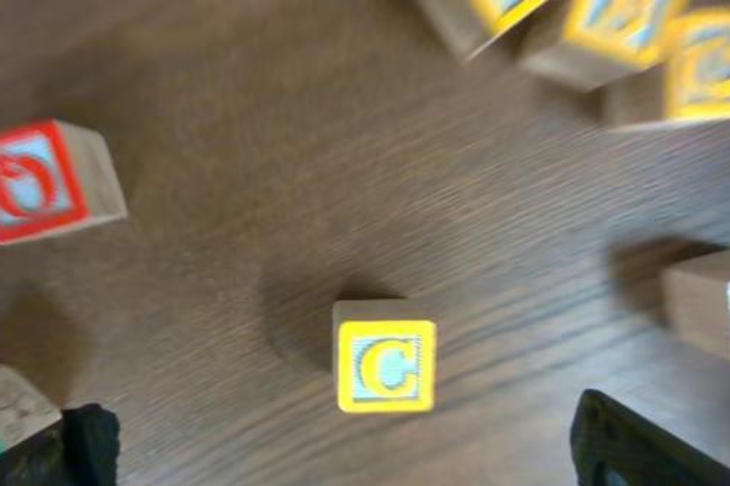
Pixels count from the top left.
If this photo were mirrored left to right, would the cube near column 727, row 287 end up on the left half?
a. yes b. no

a

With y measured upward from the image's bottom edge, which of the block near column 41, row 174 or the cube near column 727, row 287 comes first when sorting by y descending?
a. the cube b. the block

b

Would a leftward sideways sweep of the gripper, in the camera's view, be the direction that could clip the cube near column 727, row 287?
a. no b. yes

a

